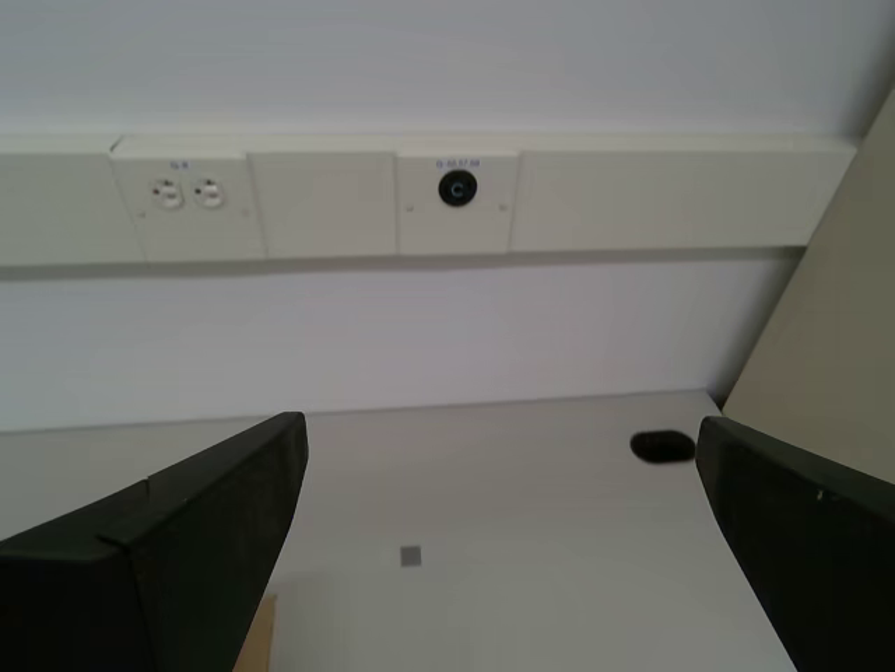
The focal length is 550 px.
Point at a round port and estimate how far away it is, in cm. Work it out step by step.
Location: (457, 188)
Endpoints: (444, 201), (472, 173)
Span in the image = sqrt((472 - 444)^2 + (201 - 173)^2) = 40 px
True span ≈ 4.1 cm
Depth = focal length * true span / span in the image = 550 * 4.1 / 40 = 56.4 cm
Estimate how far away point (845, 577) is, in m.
0.07
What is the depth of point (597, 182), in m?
0.59
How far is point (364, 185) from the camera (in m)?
0.56
